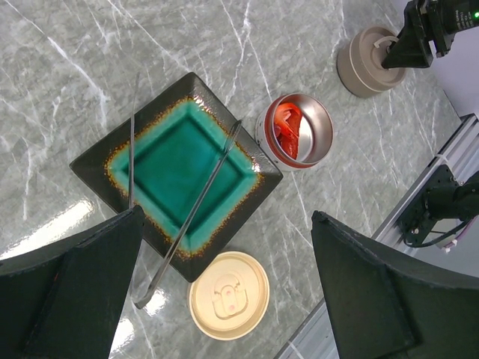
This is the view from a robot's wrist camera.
Need to know: does aligning with the small round metal pot at (323,120) require a leftward move of the jaws? Return a boolean.

false

Looking down the gripper's axis, how far ahead of the tips is the small round metal pot at (323,120)? No need to be exact. Reply in plain English.

About 0.29 m, forward only.

